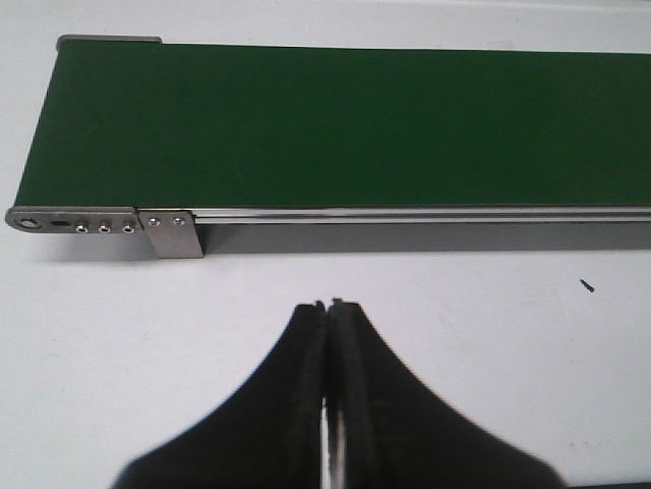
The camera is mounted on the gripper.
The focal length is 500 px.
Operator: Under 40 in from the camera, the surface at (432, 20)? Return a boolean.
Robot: true
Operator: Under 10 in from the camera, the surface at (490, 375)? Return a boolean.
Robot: false
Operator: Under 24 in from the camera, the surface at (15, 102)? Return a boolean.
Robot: true
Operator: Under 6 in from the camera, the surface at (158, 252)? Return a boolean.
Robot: false
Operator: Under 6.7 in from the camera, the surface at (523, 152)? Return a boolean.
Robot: false
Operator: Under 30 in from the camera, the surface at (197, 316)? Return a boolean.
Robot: true
